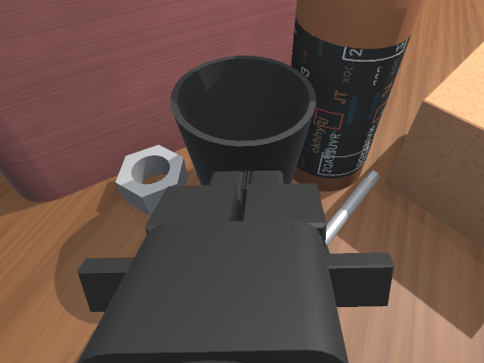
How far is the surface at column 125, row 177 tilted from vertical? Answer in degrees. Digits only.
90
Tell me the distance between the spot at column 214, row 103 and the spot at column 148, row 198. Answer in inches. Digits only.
3
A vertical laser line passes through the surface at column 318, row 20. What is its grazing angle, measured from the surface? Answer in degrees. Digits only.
0
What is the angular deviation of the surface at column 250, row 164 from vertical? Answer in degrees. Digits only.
6
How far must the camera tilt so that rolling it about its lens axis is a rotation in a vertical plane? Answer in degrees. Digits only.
52
